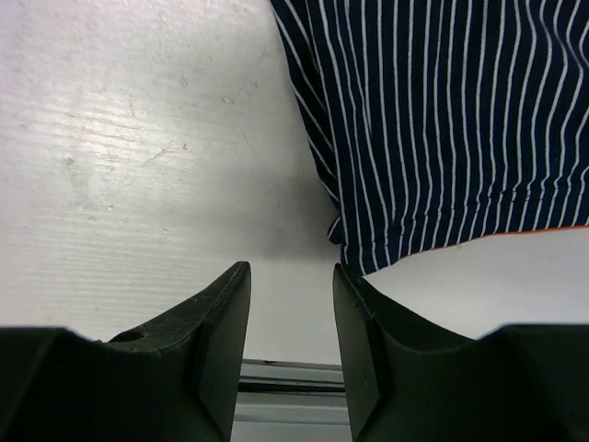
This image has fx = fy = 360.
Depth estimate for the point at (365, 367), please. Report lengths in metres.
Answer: 0.085 m
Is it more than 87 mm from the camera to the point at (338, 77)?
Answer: yes
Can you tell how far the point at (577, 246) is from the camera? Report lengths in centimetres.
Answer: 20.7 cm
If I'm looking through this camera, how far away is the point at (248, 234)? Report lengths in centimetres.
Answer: 18.1 cm
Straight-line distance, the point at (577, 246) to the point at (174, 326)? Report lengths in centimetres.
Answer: 23.0 cm
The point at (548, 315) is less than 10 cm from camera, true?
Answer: no
